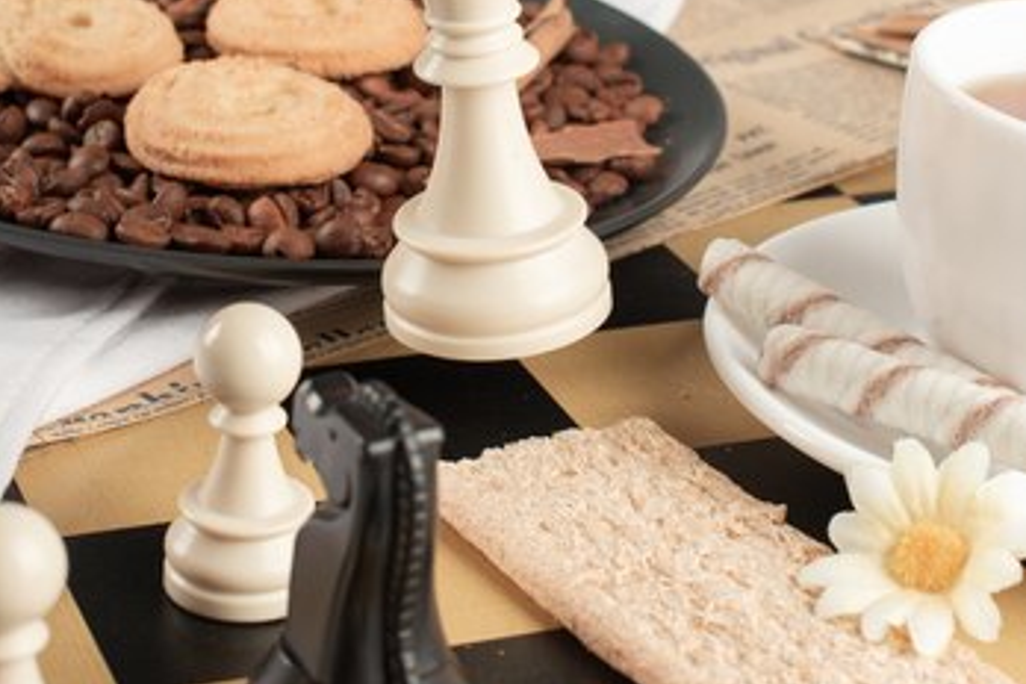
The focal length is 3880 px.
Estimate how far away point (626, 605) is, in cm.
62.2
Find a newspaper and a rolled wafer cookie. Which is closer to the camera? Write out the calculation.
Newspaper: pixel (762, 89), depth ≈ 88.8 cm
Rolled wafer cookie: pixel (803, 305), depth ≈ 67.9 cm
Depths: 67.9 < 88.8
Answer: rolled wafer cookie
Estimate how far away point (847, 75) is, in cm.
90.1
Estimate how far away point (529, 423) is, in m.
0.693
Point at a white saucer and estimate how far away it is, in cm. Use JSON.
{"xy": [850, 275], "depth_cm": 71.9}
